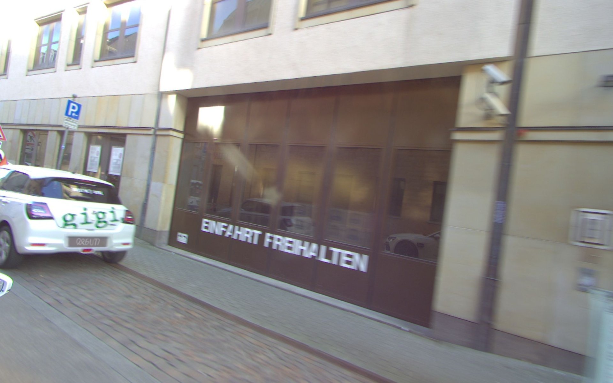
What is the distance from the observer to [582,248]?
13.0 feet

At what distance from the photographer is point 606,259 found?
3.82m

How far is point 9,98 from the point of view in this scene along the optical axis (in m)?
13.6

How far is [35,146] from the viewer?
14.0m

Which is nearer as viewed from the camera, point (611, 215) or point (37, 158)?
point (611, 215)

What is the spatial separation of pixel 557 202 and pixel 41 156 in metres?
16.2

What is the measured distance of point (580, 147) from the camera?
160 inches

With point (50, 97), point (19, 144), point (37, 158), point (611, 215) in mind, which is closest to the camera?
point (611, 215)

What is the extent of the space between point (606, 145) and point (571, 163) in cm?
39

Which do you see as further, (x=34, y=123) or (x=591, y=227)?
(x=34, y=123)

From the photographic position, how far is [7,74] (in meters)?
13.5

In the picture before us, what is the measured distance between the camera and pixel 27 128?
12592 millimetres

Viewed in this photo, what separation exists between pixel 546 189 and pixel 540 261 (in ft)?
3.05

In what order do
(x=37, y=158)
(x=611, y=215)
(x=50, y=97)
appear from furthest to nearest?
(x=37, y=158)
(x=50, y=97)
(x=611, y=215)

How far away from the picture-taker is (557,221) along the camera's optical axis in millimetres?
4122

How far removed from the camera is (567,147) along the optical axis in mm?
4140

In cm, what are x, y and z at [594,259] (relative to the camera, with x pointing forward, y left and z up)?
(389, -354, -71)

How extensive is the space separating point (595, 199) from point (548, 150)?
2.58ft

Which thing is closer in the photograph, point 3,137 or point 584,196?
point 584,196

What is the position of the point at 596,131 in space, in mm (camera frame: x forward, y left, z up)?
(3954, -3625, 830)

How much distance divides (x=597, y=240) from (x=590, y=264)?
0.30m

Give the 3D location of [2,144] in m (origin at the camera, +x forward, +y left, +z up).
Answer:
(13.18, 12.77, 2.24)

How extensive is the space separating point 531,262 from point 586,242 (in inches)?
25.4
